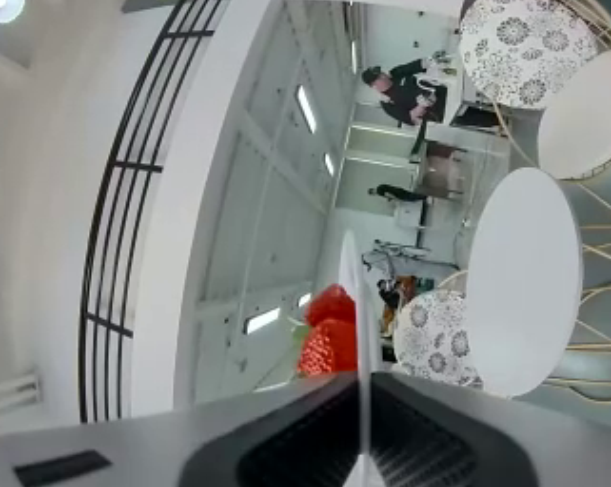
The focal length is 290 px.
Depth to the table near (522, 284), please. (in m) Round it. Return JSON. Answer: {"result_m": 0.5}
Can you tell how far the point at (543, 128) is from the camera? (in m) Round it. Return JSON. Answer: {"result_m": 0.6}
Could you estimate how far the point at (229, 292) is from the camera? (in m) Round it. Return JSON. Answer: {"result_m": 3.3}
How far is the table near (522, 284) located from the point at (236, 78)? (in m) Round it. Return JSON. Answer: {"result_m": 2.5}
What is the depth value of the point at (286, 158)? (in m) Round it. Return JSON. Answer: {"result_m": 4.1}
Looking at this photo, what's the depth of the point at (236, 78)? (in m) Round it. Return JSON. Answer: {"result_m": 2.2}
